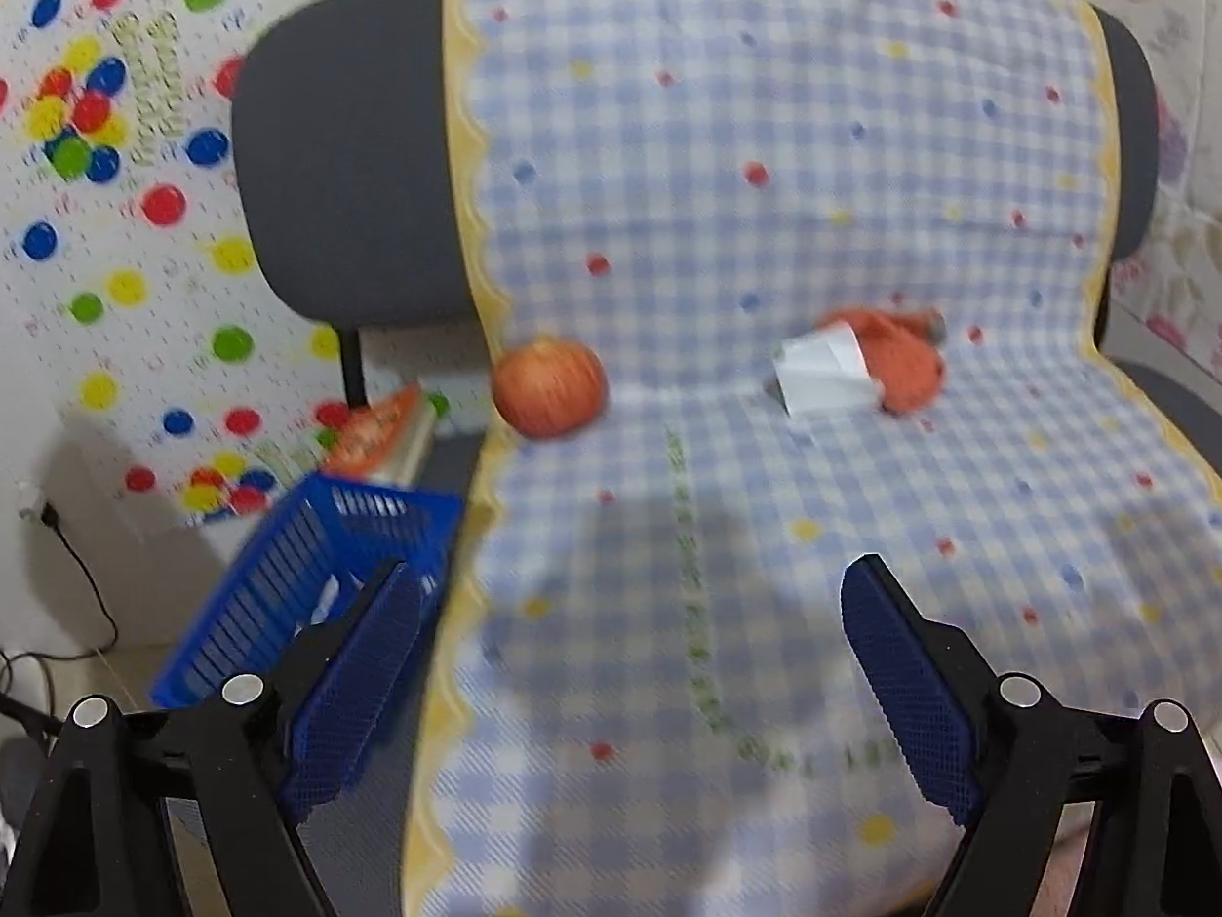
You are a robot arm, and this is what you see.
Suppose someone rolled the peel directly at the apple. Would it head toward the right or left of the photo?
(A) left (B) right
A
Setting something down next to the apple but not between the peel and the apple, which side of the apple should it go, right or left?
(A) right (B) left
B
